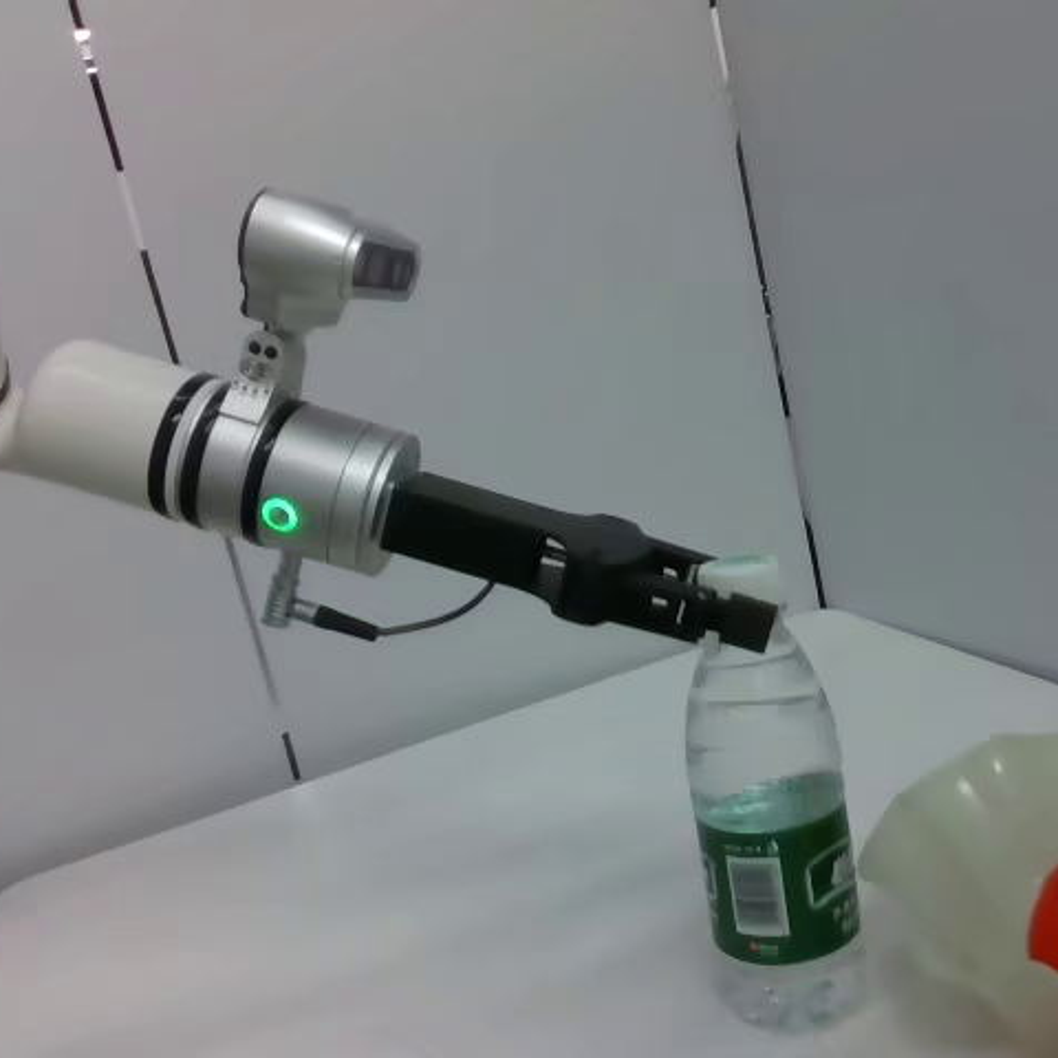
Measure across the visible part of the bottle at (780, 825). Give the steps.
Physical span ≈ 5.6 cm
Endpoints: (699, 837), (845, 817)
Apparent span = √((845 - 699)² + (837 - 817)²) = 147 px
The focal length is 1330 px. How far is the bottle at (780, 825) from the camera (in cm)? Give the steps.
Distance = focal length · physical span / apparent span = 1330 · 5.6 / 147 = 50.7 cm
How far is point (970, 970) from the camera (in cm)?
48.5
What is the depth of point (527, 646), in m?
0.958
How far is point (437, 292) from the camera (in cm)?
88.9
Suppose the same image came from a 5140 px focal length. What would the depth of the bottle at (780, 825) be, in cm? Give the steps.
Distance = focal length · physical span / apparent span = 5140 · 5.6 / 147 = 195.8 cm
